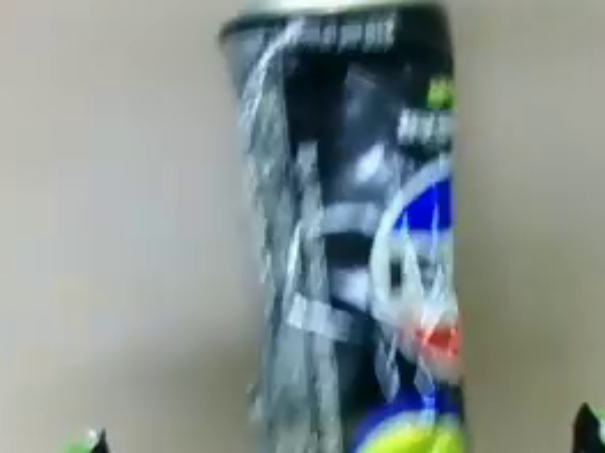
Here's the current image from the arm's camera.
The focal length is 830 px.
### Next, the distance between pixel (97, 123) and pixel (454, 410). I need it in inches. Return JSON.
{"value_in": 4.5}

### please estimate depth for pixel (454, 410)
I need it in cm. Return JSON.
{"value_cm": 17.2}

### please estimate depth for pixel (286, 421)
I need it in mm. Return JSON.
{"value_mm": 174}

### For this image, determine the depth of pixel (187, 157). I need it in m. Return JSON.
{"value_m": 0.211}

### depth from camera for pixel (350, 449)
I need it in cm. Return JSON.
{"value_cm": 16.8}

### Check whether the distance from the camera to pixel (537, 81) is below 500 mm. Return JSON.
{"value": true}

